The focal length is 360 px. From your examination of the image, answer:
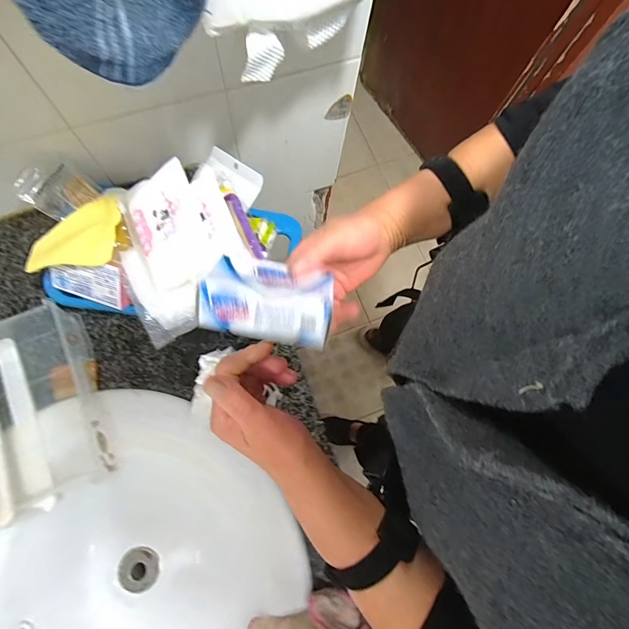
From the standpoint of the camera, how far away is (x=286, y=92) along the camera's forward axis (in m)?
0.536

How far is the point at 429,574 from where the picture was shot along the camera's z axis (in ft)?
0.936

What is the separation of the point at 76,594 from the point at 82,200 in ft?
1.753

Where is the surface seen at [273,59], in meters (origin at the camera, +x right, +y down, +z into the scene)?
(-0.041, -0.255, 0.365)

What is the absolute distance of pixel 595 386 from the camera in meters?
0.147

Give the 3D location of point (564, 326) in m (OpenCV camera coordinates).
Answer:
(0.116, 0.005, 0.170)

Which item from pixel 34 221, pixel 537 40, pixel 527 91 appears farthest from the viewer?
pixel 537 40

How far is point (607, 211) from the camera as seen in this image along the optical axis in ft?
0.524

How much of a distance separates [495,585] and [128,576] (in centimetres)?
56.8

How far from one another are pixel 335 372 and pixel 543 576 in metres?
1.118

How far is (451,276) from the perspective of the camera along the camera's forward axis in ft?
0.851

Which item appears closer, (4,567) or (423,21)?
(4,567)

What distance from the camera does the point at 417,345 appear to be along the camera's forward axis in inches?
11.68

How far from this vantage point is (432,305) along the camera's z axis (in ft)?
0.910

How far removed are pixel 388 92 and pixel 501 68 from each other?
1.346ft

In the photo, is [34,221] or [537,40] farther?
[537,40]

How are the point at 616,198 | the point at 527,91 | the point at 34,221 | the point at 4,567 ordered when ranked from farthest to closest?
1. the point at 527,91
2. the point at 34,221
3. the point at 4,567
4. the point at 616,198

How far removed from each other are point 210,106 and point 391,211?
341 millimetres

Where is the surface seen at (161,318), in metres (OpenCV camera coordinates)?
(-0.185, 0.004, 0.441)

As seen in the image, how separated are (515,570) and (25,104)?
0.624 meters

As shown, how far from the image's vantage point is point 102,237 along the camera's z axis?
453mm

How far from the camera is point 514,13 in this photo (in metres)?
1.081

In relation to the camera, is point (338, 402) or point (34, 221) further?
point (338, 402)
